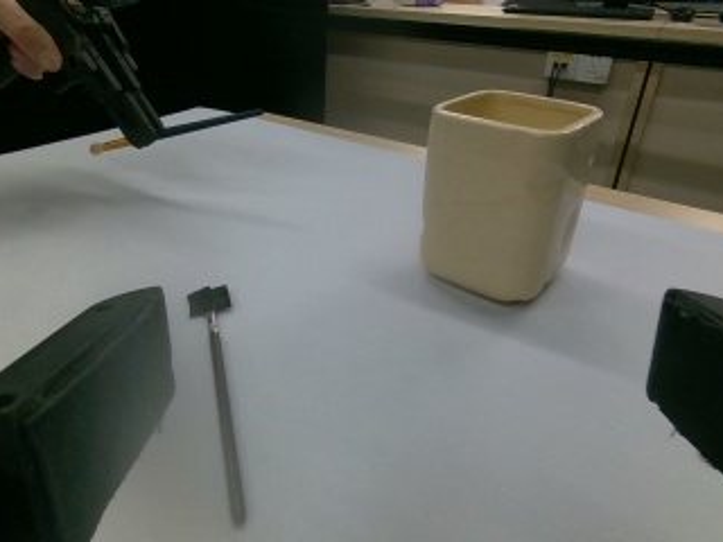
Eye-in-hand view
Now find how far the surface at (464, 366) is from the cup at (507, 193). 9.6 centimetres.
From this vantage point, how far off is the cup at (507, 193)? 26.2 centimetres.
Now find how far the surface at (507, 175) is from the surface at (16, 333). 28.6 centimetres.
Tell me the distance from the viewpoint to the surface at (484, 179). 26.7 centimetres.
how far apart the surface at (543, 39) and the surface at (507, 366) 102.1 centimetres.
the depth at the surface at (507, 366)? 25.7 centimetres.
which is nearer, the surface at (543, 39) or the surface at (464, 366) The surface at (464, 366).
